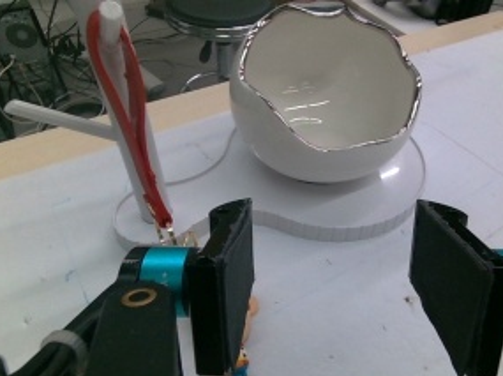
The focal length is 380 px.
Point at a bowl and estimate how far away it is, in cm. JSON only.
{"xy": [329, 97], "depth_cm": 32.2}
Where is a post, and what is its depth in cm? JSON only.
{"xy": [150, 180], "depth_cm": 20.1}
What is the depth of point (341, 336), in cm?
22.8
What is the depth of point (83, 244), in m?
0.26
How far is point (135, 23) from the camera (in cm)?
205.4
